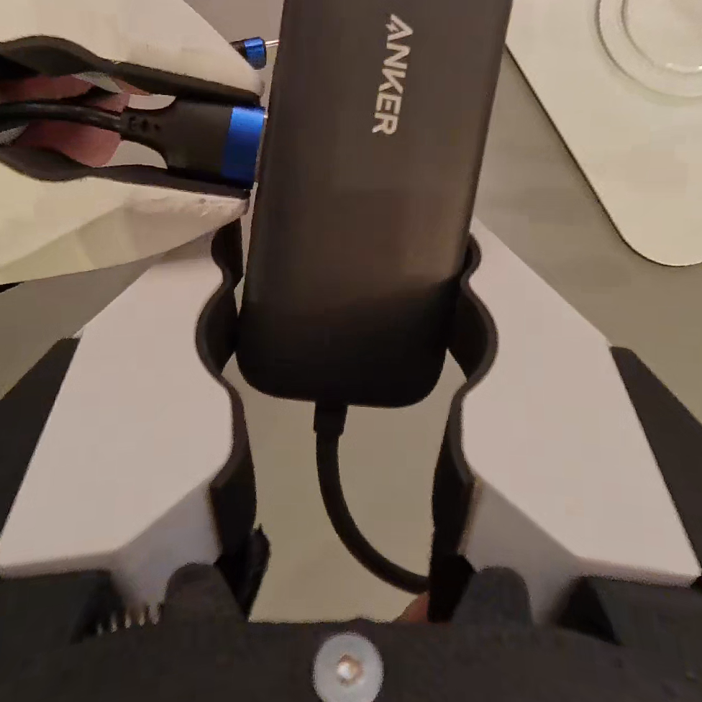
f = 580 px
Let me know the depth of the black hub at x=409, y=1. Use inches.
About 3.5 in.
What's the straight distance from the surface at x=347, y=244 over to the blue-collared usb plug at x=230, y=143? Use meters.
The distance is about 0.027 m.
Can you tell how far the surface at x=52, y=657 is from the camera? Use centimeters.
About 5.5 cm from the camera.
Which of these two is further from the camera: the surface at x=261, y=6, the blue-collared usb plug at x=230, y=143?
The surface at x=261, y=6 lies farther out.
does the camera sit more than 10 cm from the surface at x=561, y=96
yes
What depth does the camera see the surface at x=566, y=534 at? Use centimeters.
I'd estimate 6.9 cm.
